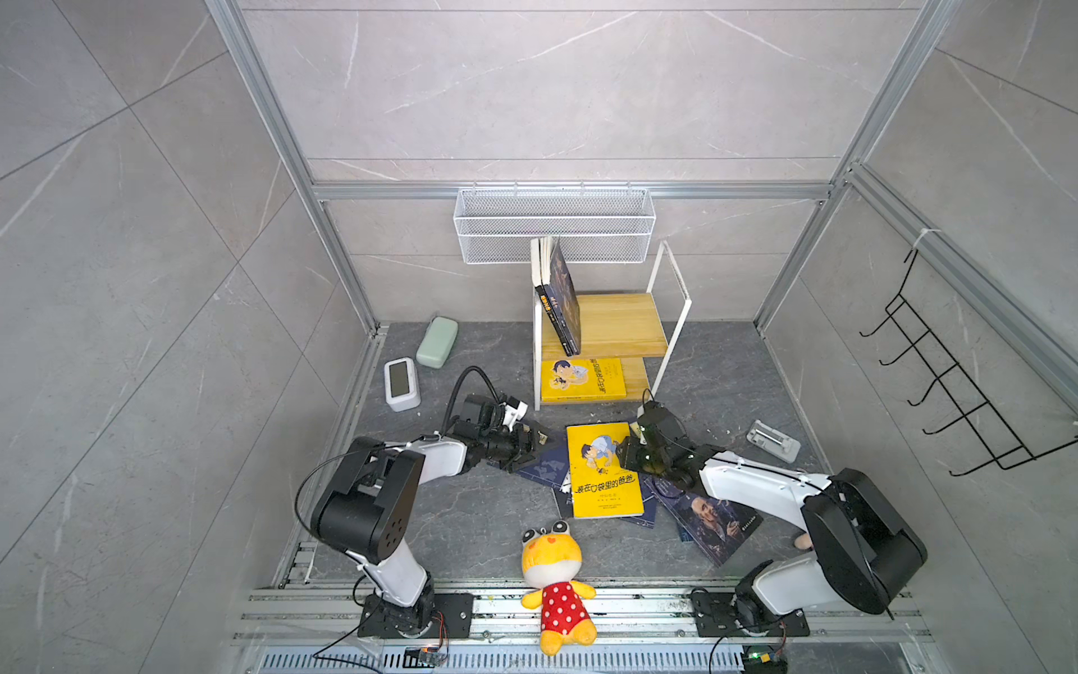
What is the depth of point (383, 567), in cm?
52.9
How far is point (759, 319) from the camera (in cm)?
125.4
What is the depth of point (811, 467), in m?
0.95
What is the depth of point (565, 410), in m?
1.04
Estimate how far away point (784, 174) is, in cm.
93.1
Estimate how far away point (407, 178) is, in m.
0.93
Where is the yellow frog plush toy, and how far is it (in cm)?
(551, 557), 74.7 cm
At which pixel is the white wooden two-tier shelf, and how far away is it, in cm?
(626, 327), 93.6 cm
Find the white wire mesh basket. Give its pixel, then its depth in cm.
(480, 215), 94.2 cm
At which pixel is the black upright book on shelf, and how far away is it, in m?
(551, 271), 0.754 m
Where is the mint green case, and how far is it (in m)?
(436, 344), 1.154 m
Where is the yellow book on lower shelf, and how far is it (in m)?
(587, 378), 1.043 m
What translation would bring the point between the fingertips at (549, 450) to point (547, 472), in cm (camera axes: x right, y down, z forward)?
-0.6, 5.3, 1.5
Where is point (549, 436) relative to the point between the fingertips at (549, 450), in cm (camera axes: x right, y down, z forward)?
-0.1, -3.9, -4.3
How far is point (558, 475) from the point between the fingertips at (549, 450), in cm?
5.9
